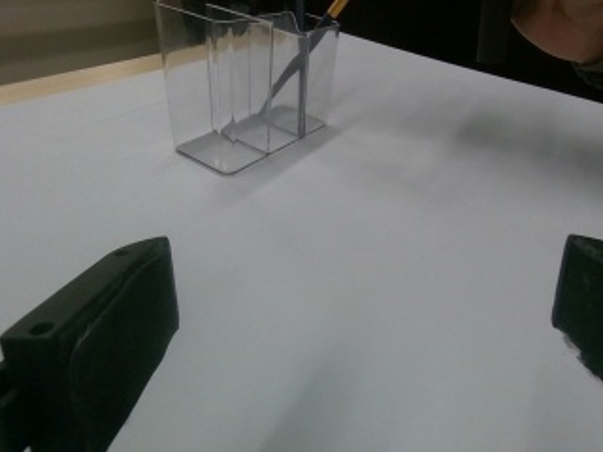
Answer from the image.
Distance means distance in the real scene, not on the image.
Question: Now find how far the spot at pixel x=132, y=183 is from the spot at pixel x=391, y=432.
Answer: 217 mm

Question: How far away does the spot at pixel x=391, y=432 sit from the point where this was shot?
Answer: 158 mm

Question: Which is farther from the spot the photo was taken from, the spot at pixel x=132, y=183 or the spot at pixel x=304, y=390?
Answer: the spot at pixel x=132, y=183

Question: For the spot at pixel x=159, y=98 and the spot at pixel x=249, y=132, whose distance to the camera is larger?
Answer: the spot at pixel x=159, y=98

Question: Give me the depth of the spot at pixel x=253, y=70.
Answer: 260 mm

Question: How distant is the spot at pixel x=249, y=132 from the spot at pixel x=253, y=70?
Answer: 42 mm

Question: distance camera the spot at pixel x=178, y=268
Answer: 219 mm

